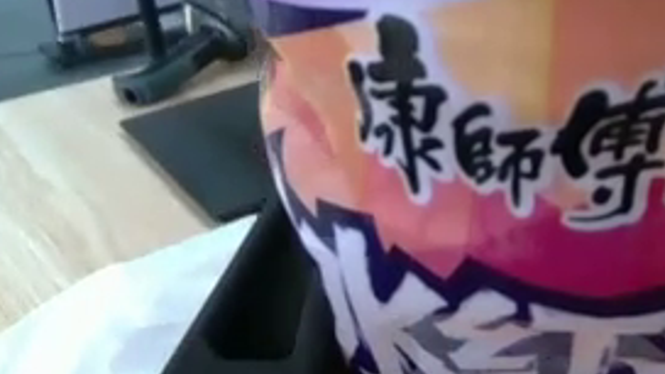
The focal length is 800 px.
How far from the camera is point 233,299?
0.094 metres

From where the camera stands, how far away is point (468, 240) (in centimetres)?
6.5

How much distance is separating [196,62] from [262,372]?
68.4 cm

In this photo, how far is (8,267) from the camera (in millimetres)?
483

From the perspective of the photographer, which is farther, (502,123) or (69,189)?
(69,189)

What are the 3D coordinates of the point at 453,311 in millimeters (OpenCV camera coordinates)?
(11, 11, 71)

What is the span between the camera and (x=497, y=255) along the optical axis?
0.065 metres

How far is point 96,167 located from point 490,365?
55.2cm

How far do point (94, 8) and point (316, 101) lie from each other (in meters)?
1.069

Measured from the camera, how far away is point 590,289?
6.5 cm

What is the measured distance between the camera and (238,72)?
752mm

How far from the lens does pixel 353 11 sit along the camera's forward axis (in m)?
0.057

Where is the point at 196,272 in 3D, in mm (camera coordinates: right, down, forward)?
(-45, 29, 292)

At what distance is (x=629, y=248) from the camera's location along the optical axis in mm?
62

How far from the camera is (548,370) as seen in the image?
7.3 cm

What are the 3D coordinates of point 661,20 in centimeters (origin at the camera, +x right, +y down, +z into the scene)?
(2.2, -1.1, 5.0)

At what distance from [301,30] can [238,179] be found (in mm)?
460
